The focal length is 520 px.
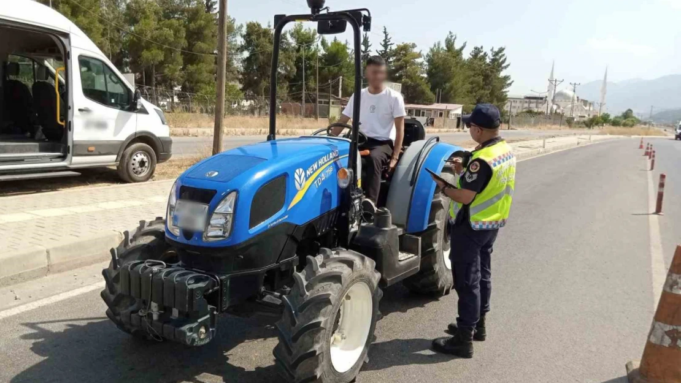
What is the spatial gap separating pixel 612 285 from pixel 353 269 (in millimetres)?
3895

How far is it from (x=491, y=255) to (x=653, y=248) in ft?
8.90

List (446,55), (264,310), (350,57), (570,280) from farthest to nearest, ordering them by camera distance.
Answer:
1. (446,55)
2. (350,57)
3. (570,280)
4. (264,310)

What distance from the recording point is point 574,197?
1219cm

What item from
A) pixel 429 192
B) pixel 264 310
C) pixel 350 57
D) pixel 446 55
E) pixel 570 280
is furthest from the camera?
pixel 446 55

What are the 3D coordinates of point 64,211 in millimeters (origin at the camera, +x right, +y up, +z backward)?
(-3939, -289, -7418)

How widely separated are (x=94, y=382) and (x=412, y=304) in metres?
2.86

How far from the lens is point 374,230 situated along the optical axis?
4004mm

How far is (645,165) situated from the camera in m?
21.6

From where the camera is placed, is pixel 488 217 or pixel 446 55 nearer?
pixel 488 217

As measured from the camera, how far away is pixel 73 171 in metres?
10.5

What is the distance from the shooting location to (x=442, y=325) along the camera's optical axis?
4.59 metres

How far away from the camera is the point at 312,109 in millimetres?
53688

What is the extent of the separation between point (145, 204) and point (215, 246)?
552cm

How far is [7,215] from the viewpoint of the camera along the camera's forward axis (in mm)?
7035

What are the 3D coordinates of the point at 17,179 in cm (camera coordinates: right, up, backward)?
(-538, 20, -866)

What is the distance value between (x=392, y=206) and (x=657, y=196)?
8359 mm

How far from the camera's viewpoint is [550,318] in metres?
4.80

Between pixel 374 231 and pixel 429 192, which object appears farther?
pixel 429 192

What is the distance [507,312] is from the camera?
16.2ft

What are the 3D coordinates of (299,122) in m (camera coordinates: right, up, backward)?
(-3.22, 5.34, -40.47)

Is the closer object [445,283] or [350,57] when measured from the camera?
[445,283]

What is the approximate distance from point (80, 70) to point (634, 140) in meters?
54.6
